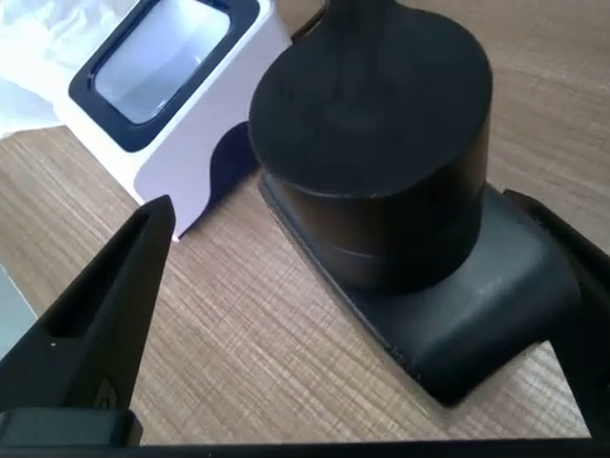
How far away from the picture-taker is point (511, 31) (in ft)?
0.706

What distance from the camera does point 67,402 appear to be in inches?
2.51

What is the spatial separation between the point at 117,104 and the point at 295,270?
0.410ft

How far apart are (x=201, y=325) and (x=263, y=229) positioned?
55 mm

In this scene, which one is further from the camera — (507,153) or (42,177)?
(42,177)

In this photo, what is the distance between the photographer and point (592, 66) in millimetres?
194

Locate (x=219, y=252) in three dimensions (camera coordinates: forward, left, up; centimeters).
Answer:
(21.0, 4.4, -1.2)

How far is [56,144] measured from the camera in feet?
0.962

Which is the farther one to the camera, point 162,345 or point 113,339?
point 162,345

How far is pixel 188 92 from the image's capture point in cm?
19.8

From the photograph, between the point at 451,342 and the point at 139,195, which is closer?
the point at 451,342

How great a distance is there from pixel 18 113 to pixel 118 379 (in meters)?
0.284

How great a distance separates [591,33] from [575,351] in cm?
18.6

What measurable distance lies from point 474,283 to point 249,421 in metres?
0.130

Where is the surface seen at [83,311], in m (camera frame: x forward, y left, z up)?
(0.082, 0.045, -0.016)

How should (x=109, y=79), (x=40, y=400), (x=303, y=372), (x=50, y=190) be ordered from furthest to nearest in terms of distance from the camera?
(x=50, y=190) → (x=109, y=79) → (x=303, y=372) → (x=40, y=400)

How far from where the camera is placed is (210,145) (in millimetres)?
208

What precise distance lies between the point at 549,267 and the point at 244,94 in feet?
0.557

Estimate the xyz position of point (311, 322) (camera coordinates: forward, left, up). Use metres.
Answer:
(0.181, -0.003, -0.041)

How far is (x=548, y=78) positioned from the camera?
0.198 meters

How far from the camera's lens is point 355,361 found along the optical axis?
0.168 m

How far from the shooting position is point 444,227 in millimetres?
60

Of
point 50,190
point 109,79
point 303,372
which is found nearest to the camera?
point 303,372
